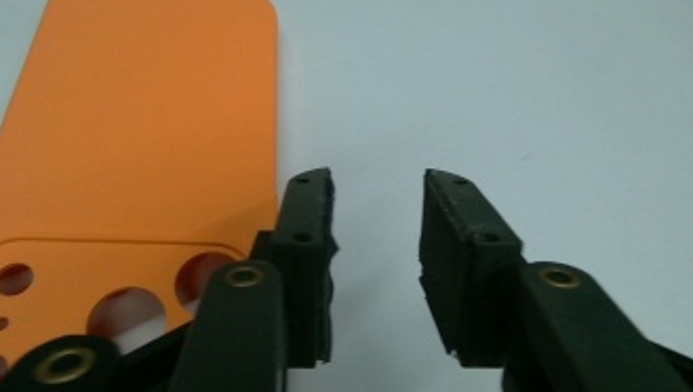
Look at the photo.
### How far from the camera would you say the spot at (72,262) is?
It's about 10.8 cm away.

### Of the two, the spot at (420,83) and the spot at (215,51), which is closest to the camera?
The spot at (215,51), it seems.

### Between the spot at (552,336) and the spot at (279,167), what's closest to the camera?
The spot at (552,336) is the nearer one.

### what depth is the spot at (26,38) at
15.3 cm or so.

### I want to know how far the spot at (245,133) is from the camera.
13.9 cm from the camera.

